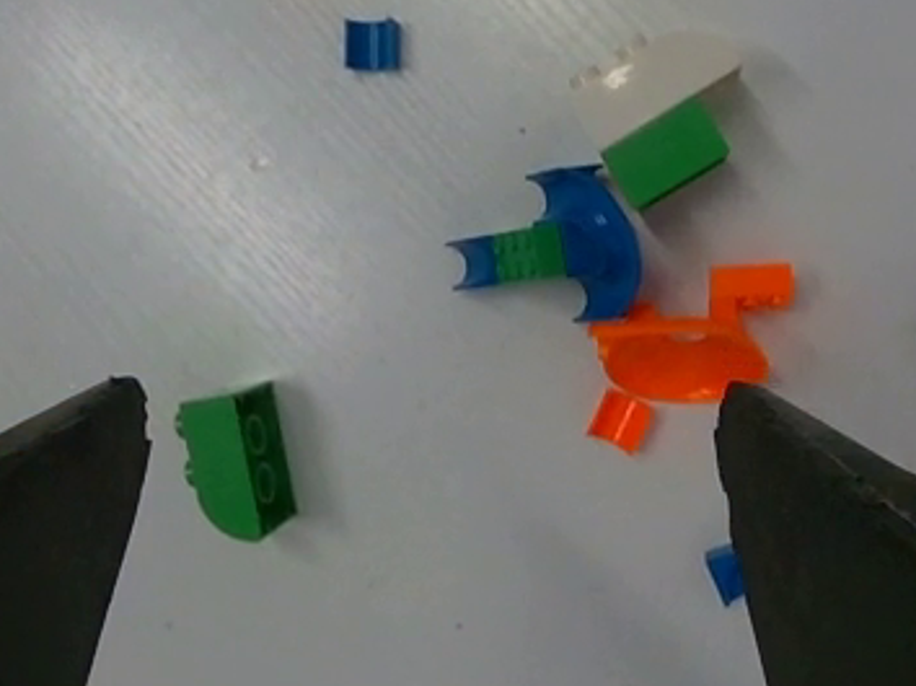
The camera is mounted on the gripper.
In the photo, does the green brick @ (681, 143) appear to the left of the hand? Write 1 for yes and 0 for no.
0

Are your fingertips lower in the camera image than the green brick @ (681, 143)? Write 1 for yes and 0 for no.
1

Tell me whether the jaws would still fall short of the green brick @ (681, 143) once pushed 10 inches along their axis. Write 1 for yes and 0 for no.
0

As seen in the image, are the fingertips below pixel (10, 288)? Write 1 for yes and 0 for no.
1

